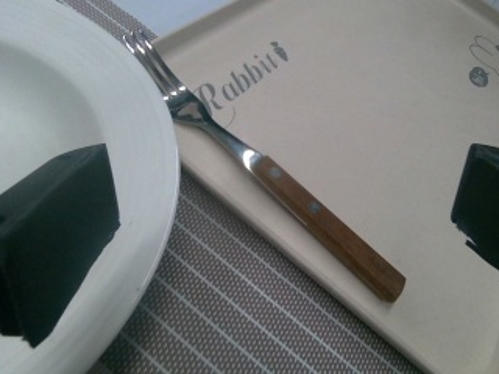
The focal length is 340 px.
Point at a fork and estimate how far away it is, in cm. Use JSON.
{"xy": [350, 248], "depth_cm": 17.0}
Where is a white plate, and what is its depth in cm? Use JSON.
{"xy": [44, 91], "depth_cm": 16.3}
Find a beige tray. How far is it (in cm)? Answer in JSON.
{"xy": [367, 111], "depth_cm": 23.9}
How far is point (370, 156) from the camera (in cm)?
21.8
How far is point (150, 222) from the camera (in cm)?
12.9
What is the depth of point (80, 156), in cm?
7.7
